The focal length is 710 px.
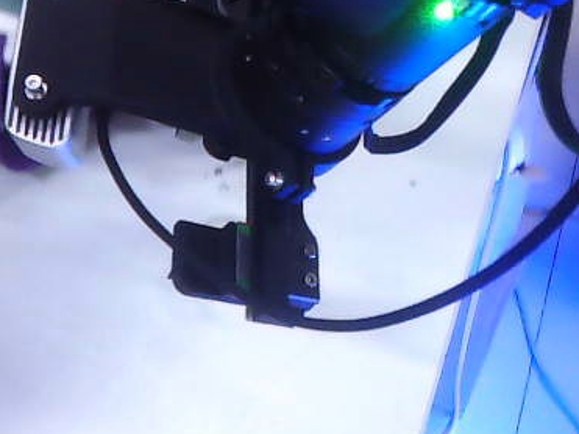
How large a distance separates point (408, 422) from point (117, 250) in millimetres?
188

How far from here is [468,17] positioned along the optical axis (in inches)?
7.86

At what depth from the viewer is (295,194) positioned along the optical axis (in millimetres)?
265

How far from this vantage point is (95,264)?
0.409 metres

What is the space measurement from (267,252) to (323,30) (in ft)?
0.265

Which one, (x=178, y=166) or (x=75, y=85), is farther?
(x=178, y=166)

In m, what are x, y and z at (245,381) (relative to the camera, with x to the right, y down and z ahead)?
(-0.023, 0.086, 0.369)

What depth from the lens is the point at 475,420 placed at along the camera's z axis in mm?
1075

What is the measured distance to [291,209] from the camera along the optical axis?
0.266 m

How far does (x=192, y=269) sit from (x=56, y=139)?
0.218ft

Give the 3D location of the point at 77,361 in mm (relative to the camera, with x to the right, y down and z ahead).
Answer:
(-116, 79, 387)

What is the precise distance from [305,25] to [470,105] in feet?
0.719

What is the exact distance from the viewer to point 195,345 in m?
0.381

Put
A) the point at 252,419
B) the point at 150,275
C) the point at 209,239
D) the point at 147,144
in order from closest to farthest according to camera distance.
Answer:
the point at 209,239 → the point at 252,419 → the point at 150,275 → the point at 147,144

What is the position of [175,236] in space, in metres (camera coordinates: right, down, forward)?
(-0.042, 0.007, 0.258)

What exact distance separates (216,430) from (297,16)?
226 mm

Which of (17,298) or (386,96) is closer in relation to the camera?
(386,96)

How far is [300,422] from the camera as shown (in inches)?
14.07

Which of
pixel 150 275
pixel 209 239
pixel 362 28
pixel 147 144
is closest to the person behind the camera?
pixel 362 28

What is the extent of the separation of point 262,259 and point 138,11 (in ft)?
0.319

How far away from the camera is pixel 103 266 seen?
0.407 m

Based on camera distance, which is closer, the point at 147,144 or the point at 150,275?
the point at 150,275

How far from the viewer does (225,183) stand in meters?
0.418
